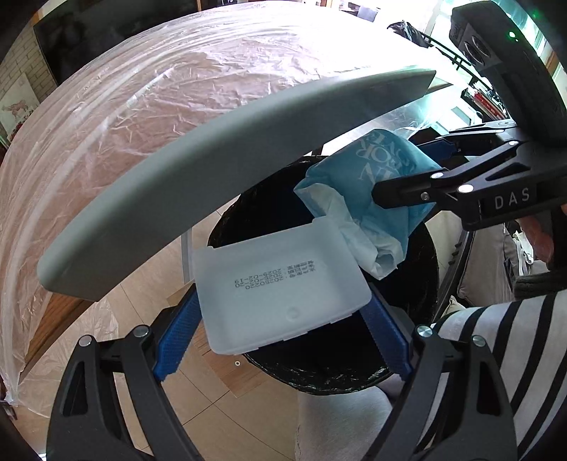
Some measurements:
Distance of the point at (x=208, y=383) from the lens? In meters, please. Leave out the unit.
0.541

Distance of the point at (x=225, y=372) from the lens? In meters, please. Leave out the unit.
0.339

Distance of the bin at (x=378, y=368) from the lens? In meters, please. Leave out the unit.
0.158

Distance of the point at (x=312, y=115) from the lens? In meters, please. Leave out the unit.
0.079

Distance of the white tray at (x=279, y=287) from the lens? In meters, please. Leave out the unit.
0.092

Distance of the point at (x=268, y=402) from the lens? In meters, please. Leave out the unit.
0.532

